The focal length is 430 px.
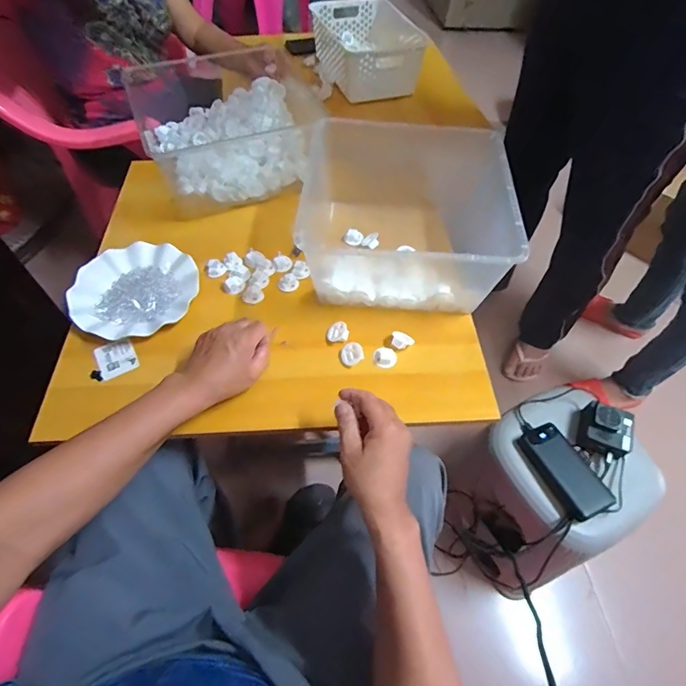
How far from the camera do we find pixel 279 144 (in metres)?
0.810

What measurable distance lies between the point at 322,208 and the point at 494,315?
75.3cm

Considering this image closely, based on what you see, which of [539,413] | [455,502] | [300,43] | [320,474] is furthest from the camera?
[300,43]

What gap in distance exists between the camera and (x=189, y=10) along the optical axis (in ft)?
3.461

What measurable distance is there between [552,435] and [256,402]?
0.514 meters

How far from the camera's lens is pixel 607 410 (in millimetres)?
741

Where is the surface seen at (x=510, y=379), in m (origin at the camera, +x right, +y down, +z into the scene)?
(0.453, 0.099, 1.151)

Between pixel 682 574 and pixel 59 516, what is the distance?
141.0cm

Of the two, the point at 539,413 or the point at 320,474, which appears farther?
the point at 320,474

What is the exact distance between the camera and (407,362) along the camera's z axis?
1.981 feet

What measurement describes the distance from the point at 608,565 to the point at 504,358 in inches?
27.47

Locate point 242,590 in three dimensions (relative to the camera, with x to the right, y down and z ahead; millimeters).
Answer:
(-142, 349, 598)

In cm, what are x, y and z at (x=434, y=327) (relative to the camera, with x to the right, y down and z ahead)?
(13.7, -2.3, 63.6)

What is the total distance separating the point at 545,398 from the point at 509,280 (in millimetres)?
587

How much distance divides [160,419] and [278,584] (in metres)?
0.266

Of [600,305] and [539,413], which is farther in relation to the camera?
[600,305]

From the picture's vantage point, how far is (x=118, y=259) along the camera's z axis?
67.3cm

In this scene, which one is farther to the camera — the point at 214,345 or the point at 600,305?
the point at 600,305

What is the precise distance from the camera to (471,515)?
85.8 cm

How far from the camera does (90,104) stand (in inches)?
37.84

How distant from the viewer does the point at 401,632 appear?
1.205ft

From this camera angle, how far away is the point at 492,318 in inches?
51.48

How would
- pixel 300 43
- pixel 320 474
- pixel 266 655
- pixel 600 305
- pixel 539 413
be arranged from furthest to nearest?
pixel 600 305, pixel 300 43, pixel 320 474, pixel 539 413, pixel 266 655
